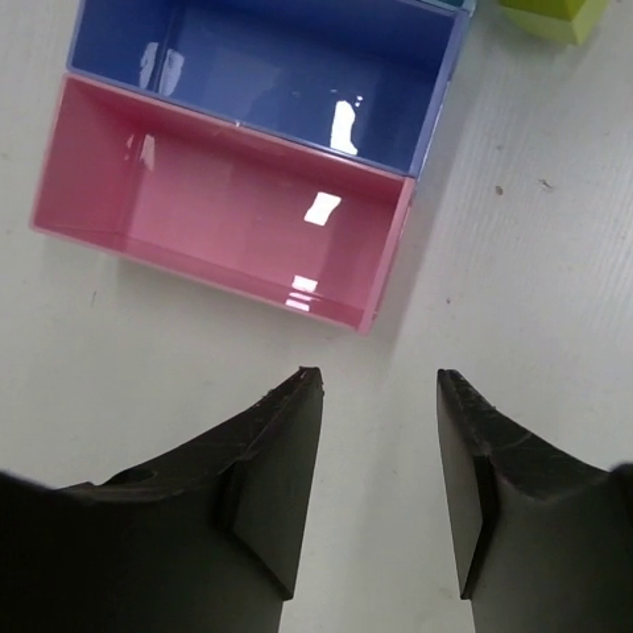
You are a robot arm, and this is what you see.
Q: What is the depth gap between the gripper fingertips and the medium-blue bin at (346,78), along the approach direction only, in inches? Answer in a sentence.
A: Ignoring sideways offset, the medium-blue bin at (346,78) is ahead of the fingertips along the tool axis by 8.3 inches.
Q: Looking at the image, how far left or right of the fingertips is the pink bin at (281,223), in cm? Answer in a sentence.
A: Centering the tool tip on the pink bin at (281,223) calls for a sideways translation of 6.0 centimeters left.
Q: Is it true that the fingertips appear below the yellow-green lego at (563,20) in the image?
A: Yes.
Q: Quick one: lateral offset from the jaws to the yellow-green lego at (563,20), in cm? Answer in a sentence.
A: Laterally, the yellow-green lego at (563,20) lies away from the gripper tips by 9.2 centimeters right.
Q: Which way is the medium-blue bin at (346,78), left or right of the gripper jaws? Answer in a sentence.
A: To center on the medium-blue bin at (346,78), the arm must translate left.
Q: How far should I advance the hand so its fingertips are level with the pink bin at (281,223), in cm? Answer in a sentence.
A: The gripper's remaining advance to be level with the pink bin at (281,223) is 15.4 centimeters.
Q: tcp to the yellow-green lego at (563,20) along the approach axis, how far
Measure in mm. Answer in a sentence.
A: Counting only the direction the gripper points, the yellow-green lego at (563,20) is ahead of the jaw tips by 201 millimeters.
